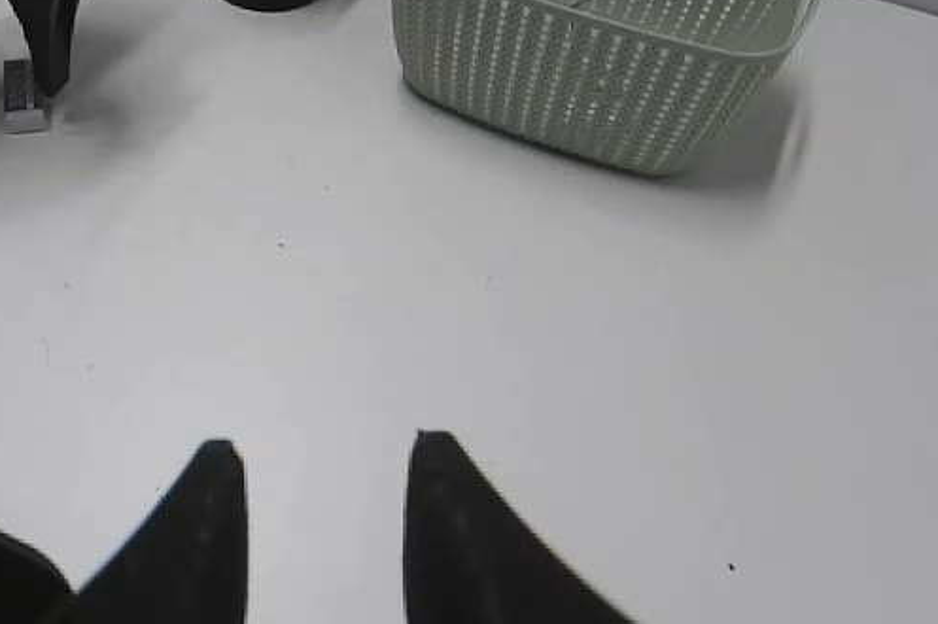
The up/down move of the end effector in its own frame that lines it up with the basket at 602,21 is 0.021 m up.
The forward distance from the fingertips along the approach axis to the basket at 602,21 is 0.332 m.
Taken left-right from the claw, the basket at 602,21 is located 0.127 m to the right.
